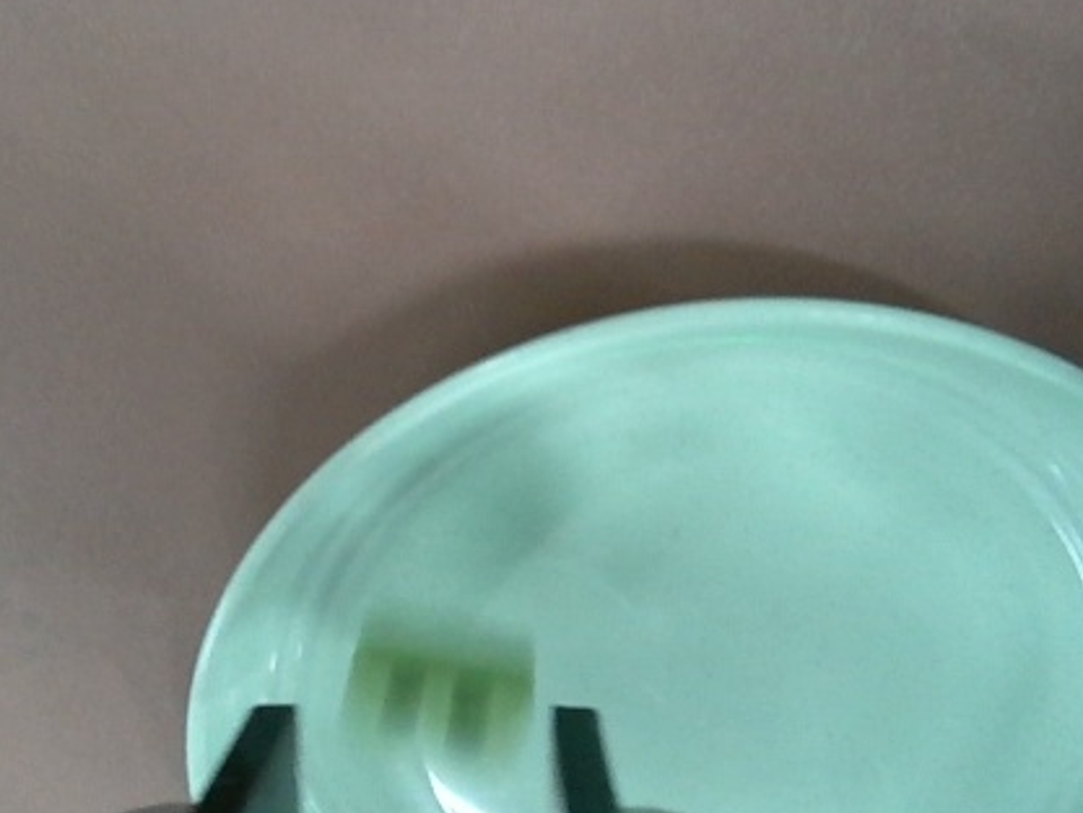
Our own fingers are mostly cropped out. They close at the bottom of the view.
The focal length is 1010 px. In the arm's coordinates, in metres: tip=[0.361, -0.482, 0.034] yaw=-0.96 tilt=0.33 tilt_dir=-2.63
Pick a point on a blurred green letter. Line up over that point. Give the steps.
Blurred green letter: at (442, 694)
Spot straight below the gripper: (435, 670)
Gap right in the image ≈ 0.000 m
Gap up in the image ≈ -0.006 m
Image right, in the arm's axes = (cos(yaw), sin(yaw)) = (cos(-0.96), sin(-0.96)) = (0.574, -0.819)
Image up, in the arm's axes = (-sin(yaw), cos(yaw)) = (0.819, 0.574)
Move = gap right · image right + gap up · image up = 0.000 · (0.574, -0.819) + (-0.006) · (0.819, 0.574) = (-0.005, -0.003) m
New position = tip + move = (0.361, -0.482) + (-0.005, -0.003) = (0.356, -0.485) m
Length of the move = √((-0.005)² + (-0.003)²) = 0.006 m
Lined up before the move (within 0.02 m)? 0.006 < 0.02, so yes
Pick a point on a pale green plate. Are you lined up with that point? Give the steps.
Pale green plate: at (814, 564)
Spot straight below the gripper: (435, 670)
Gap right in the image ≈ 0.071 m
Gap up in the image ≈ 0.021 m
Image right, in the arm's axes = (cos(yaw), sin(yaw)) = (cos(-0.96), sin(-0.96)) = (0.574, -0.819)
Image up, in the arm's axes = (-sin(yaw), cos(yaw)) = (0.819, 0.574)
Move = gap right · image right + gap up · image up = 0.071 · (0.574, -0.819) + 0.021 · (0.819, 0.574) = (0.058, -0.046) m
New position = tip + move = (0.361, -0.482) + (0.058, -0.046) = (0.419, -0.528) m
Length of the move = √(0.058² + (-0.046)²) = 0.074 m
Lined up (within 0.02 m)? 0.074 ≥ 0.02, so no
